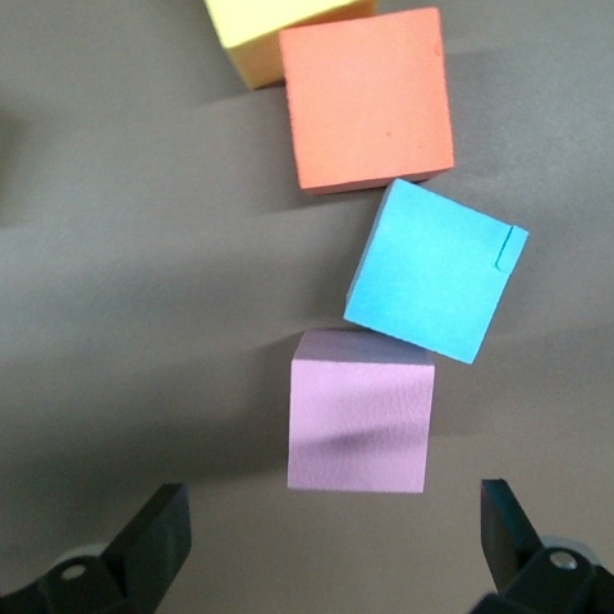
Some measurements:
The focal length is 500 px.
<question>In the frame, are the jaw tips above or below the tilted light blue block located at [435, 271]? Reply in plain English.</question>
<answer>The jaw tips appear below the tilted light blue block located at [435, 271] in the frame.</answer>
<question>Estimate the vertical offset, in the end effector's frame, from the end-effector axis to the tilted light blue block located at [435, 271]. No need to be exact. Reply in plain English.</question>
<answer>The up/down offset of the tilted light blue block located at [435, 271] from the tool axis, in the gripper's frame, is 7 centimetres up.</answer>
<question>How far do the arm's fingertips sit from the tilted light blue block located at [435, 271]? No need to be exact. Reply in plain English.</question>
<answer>The Euclidean distance from the gripper fingertips to the tilted light blue block located at [435, 271] is 9 centimetres.</answer>
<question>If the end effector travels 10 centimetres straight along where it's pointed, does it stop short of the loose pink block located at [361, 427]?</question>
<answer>Nope</answer>
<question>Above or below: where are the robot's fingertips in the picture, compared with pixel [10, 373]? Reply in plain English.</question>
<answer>In the picture, the robot's fingertips are below pixel [10, 373].</answer>
